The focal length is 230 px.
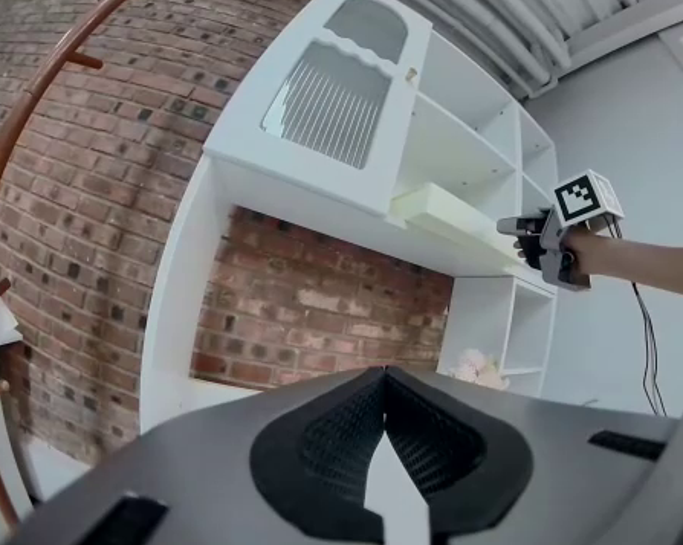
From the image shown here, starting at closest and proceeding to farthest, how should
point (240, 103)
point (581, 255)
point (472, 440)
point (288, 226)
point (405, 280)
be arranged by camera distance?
point (472, 440) < point (581, 255) < point (240, 103) < point (288, 226) < point (405, 280)

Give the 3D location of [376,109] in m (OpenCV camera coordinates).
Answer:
(0.056, -0.302, 0.363)

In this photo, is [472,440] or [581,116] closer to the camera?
[472,440]

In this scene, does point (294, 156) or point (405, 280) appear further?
point (405, 280)

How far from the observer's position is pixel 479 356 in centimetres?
46.4

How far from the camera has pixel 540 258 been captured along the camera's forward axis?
0.269m

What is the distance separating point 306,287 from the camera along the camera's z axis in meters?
0.648

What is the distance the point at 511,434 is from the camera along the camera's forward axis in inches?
1.88

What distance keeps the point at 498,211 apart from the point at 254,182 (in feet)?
2.070

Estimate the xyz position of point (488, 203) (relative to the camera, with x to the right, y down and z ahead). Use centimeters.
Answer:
(44.8, -21.0, 60.1)

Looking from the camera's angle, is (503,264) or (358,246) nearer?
(503,264)

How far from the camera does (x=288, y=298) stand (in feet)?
2.078

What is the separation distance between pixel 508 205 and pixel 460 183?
20.4 centimetres

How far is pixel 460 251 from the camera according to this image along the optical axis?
1.457 feet

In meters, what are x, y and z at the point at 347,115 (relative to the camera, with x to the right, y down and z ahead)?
(0.003, -0.271, 0.349)

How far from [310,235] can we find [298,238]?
3.5 cm

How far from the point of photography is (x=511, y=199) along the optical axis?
0.522 meters

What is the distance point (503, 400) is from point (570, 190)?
316 mm

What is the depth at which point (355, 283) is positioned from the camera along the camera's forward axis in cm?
69.1

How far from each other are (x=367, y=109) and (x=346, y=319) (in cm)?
54.4

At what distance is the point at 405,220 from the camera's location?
389 mm

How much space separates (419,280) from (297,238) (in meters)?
0.425

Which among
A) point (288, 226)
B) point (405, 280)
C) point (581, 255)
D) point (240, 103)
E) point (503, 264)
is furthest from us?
point (405, 280)
